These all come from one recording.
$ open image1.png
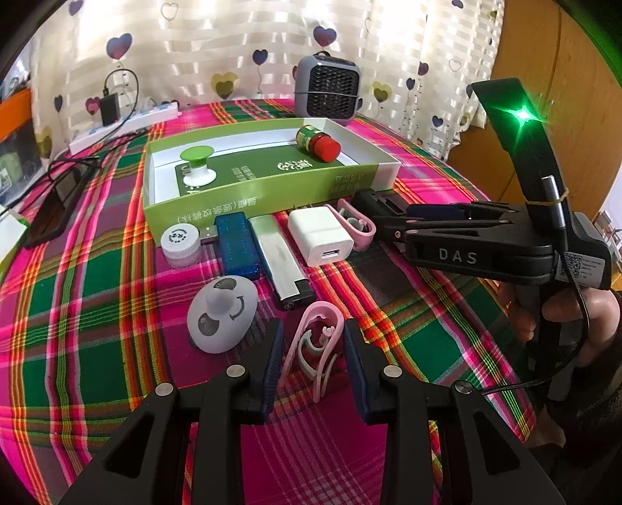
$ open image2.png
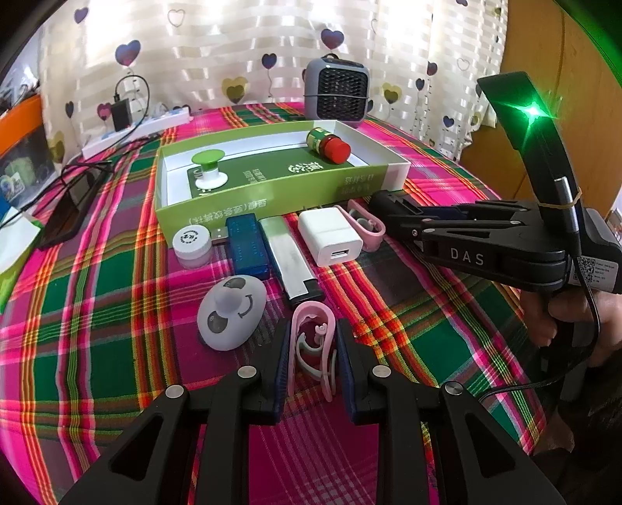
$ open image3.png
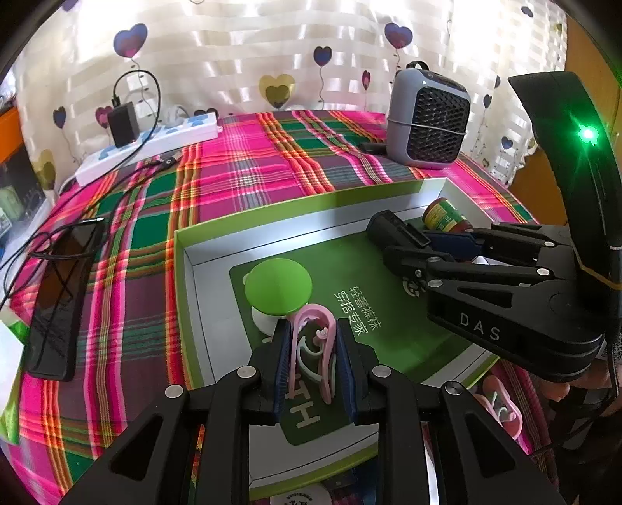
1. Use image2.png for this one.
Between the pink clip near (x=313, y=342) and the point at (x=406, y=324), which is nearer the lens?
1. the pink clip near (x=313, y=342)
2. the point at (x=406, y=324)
1. the pink clip near (x=313, y=342)
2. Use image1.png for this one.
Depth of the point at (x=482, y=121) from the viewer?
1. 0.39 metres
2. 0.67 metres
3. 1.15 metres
2. 0.67 metres
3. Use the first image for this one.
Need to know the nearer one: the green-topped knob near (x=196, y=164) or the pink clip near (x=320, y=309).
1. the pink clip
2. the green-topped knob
1. the pink clip
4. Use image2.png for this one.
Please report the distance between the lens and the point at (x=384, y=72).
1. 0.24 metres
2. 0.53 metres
2. 0.53 metres
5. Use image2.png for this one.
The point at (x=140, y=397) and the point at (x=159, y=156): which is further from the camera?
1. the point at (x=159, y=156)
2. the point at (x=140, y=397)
1. the point at (x=159, y=156)
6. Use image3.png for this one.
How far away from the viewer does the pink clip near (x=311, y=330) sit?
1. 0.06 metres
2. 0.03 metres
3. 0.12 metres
3. 0.12 metres
